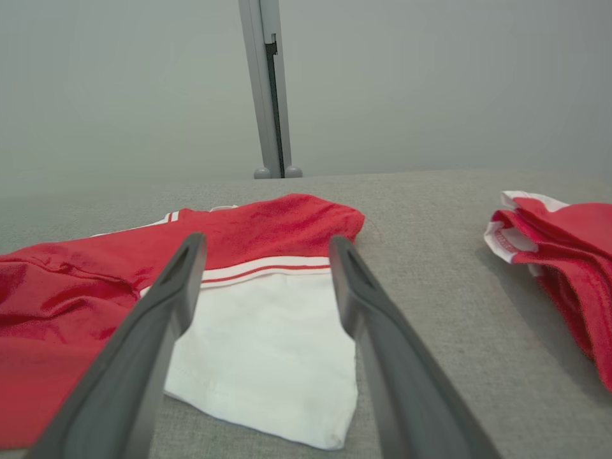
Camera-wise, the point at (338,182) or the point at (324,381), which is closer?
A. the point at (338,182)
B. the point at (324,381)
B
How far back from the lens is the point at (302,106)?
A. 9.2 cm
B. 32.6 cm
C. 17.3 cm
D. 61.3 cm
D
Please tell me the depth of the white sleeve at (272,331) as seen from the camera.
A. 35.0 cm
B. 19.9 cm
B
